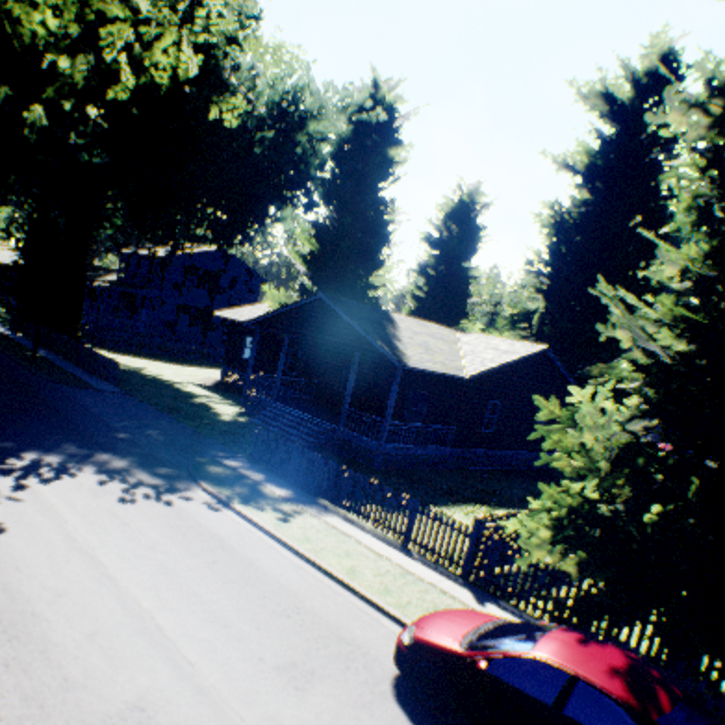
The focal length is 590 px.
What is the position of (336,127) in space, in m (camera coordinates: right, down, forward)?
(-1.53, -12.58, 32.81)

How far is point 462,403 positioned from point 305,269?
16062 mm

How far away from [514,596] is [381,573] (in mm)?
3123

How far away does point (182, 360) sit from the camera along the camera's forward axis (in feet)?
159

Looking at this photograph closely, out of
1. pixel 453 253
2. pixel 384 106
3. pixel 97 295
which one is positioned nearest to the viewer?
pixel 384 106

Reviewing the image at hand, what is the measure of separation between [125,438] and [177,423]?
4369mm

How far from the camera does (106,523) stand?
12.4 meters

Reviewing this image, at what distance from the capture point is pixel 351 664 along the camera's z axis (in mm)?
9370

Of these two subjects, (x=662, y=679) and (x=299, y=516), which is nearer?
(x=662, y=679)

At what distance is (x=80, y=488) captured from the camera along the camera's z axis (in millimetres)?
14085

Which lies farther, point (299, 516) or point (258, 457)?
point (258, 457)

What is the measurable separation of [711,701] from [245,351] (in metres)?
35.8

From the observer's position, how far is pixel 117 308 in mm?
57166

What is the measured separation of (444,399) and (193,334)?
32.5m

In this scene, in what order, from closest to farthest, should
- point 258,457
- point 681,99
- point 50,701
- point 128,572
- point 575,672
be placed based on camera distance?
point 50,701, point 575,672, point 128,572, point 681,99, point 258,457

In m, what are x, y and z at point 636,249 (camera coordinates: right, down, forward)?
(15.38, -6.29, 35.59)

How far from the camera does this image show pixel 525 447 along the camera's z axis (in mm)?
32784

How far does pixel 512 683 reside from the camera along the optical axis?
8033mm

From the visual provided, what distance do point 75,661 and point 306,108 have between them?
30.4 metres

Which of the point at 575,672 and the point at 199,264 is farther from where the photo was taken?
the point at 199,264

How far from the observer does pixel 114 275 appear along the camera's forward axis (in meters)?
63.7

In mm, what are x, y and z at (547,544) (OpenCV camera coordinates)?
(3747, 3740, 12271)

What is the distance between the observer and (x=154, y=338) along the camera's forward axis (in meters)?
47.3
